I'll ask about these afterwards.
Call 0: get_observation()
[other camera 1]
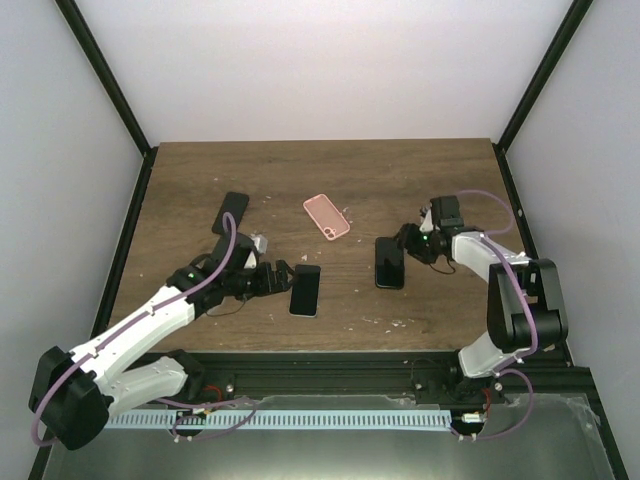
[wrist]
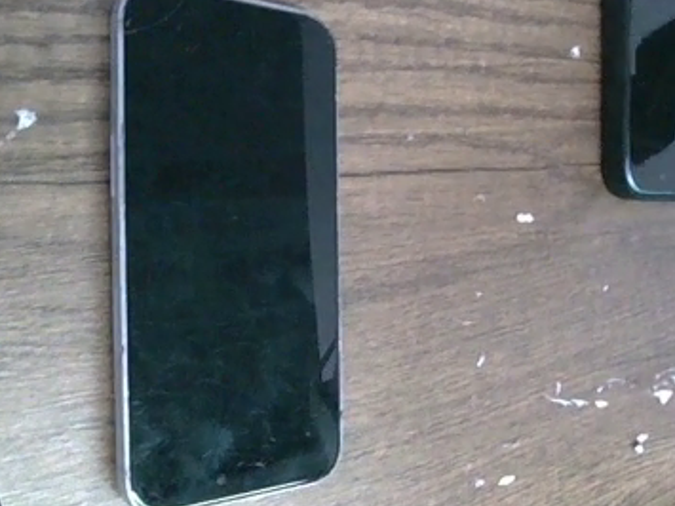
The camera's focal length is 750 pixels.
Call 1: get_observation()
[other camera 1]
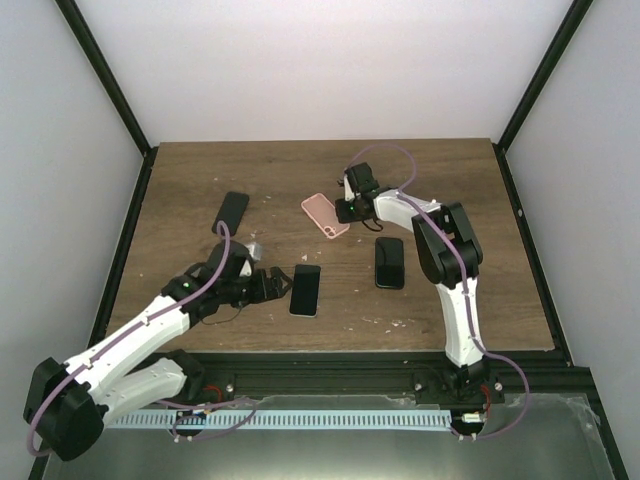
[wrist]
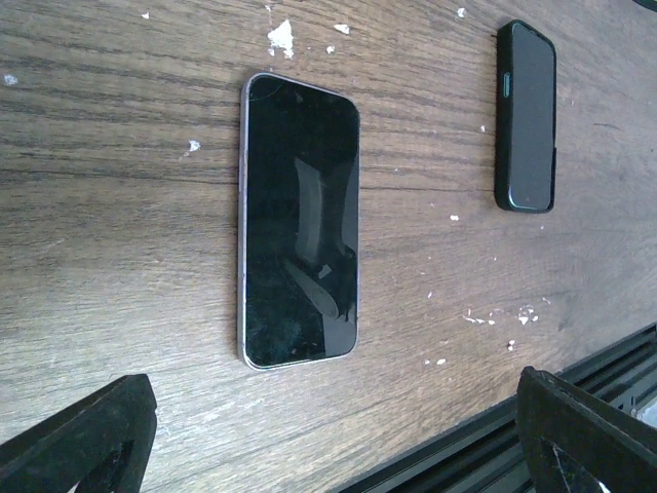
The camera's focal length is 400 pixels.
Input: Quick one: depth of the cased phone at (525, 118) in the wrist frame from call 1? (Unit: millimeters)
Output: 324 mm
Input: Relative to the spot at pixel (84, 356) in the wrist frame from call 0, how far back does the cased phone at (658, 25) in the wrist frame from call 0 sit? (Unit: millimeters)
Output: 129 mm
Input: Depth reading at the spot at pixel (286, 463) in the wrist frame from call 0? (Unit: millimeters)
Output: 225 mm
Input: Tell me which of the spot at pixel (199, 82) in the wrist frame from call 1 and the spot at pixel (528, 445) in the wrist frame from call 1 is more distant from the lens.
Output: the spot at pixel (199, 82) in the wrist frame from call 1
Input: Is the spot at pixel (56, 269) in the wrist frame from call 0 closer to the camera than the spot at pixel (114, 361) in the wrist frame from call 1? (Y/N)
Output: N
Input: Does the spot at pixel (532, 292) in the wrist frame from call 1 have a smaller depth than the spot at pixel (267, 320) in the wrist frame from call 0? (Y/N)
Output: N
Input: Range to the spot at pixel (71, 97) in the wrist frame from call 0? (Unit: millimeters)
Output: 198 mm
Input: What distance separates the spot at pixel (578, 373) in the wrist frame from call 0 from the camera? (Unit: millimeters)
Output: 320 mm
